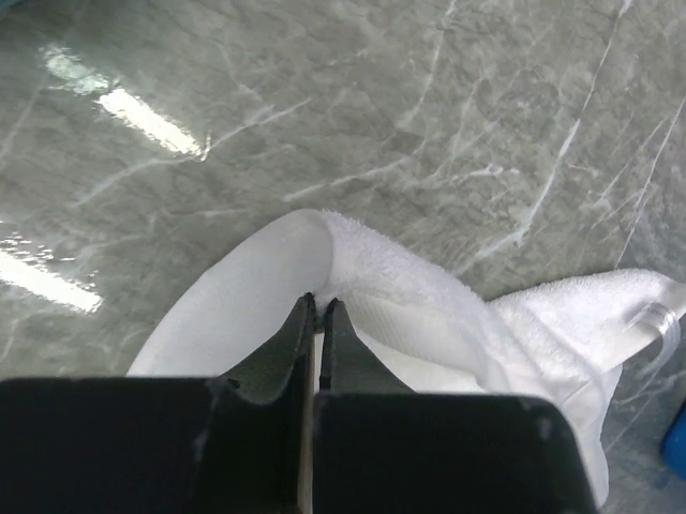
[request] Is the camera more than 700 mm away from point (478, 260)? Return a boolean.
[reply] False
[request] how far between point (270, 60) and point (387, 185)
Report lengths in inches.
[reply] 3.8 in
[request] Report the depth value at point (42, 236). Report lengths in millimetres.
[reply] 196 mm
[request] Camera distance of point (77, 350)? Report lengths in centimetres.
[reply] 21.1 cm
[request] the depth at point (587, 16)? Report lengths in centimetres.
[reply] 29.1 cm
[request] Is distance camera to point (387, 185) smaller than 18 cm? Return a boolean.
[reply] False
